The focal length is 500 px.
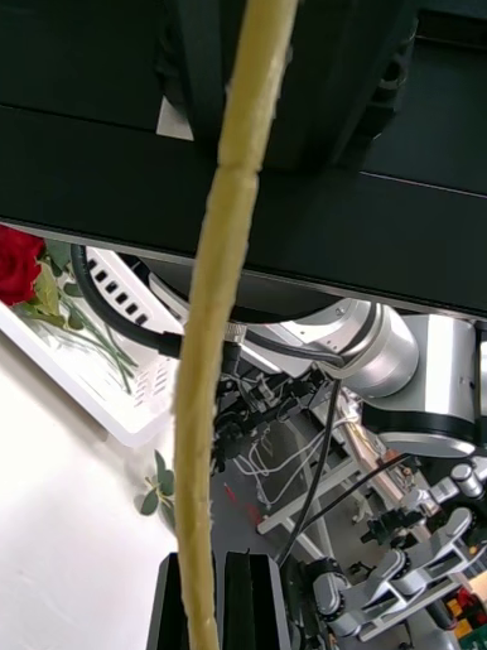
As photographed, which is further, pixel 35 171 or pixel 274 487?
pixel 274 487

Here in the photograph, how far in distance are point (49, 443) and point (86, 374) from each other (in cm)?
16.8

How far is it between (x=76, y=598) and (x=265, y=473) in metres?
3.04

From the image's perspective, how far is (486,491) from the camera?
215.3cm

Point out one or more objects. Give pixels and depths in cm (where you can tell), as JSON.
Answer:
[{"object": "stem", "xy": [226, 295]}, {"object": "red rose", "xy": [6, 265], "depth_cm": 58.4}]

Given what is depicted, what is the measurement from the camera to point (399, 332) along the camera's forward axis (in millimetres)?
377

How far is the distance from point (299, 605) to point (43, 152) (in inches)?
96.65

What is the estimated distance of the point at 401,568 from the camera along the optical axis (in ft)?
7.16

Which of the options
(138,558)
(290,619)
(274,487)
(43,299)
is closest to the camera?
(138,558)

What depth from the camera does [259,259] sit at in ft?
0.28

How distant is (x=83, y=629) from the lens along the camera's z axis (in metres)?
0.42

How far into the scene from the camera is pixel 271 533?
2.91 m

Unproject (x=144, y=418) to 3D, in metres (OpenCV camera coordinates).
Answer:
(-0.131, 0.124, 0.653)

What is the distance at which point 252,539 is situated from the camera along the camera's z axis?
104.19 inches

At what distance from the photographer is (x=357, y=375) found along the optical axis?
0.37m

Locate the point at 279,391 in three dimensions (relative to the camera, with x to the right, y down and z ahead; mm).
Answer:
(79, 148, 1107)

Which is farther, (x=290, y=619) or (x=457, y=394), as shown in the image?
(x=290, y=619)

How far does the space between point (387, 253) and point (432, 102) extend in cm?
2.7
